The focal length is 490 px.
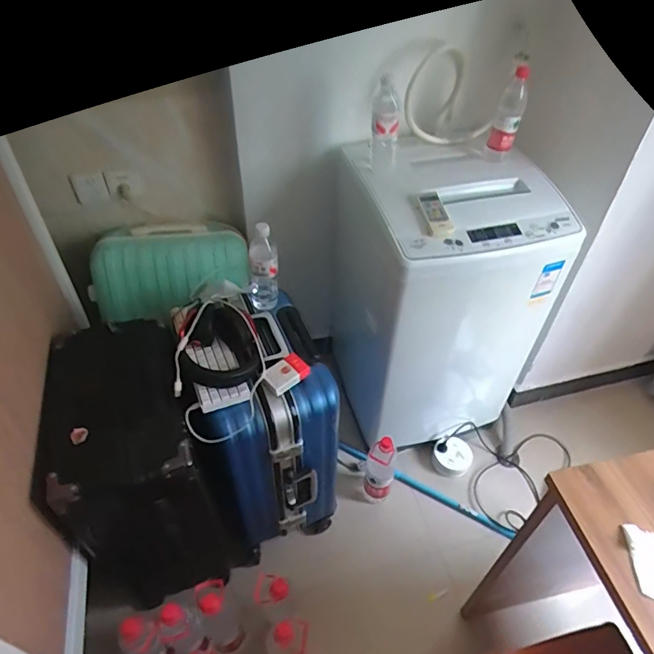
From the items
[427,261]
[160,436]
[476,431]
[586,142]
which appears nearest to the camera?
[160,436]

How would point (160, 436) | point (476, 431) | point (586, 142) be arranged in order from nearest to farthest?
point (160, 436)
point (586, 142)
point (476, 431)

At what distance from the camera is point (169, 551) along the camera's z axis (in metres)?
1.154

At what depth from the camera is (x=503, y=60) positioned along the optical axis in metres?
1.282

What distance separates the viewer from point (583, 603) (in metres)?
1.377

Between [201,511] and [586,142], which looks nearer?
[201,511]

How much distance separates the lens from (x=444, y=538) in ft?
4.867

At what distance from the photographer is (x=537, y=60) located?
124.4cm

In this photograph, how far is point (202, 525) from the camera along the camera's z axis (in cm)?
109.7

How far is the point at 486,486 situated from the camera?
1.637 meters

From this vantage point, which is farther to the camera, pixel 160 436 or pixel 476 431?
pixel 476 431

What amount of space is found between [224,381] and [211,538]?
40.5 centimetres

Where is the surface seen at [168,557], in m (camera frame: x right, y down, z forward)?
(-0.382, 0.555, 1.174)

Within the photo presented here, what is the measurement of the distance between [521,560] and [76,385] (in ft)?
3.728

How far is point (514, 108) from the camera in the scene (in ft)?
3.916

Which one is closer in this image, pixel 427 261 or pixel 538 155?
pixel 427 261

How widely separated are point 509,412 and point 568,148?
94.7 cm

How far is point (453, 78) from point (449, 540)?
135.2cm

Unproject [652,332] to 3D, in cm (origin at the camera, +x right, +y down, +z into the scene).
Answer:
(115.8, 2.0, 173.7)

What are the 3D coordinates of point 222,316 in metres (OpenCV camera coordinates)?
(-0.226, -0.023, 1.052)

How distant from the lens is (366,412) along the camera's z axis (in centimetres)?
162.5

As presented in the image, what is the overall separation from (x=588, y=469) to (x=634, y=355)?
3.988ft

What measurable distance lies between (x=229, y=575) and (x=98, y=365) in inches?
28.80
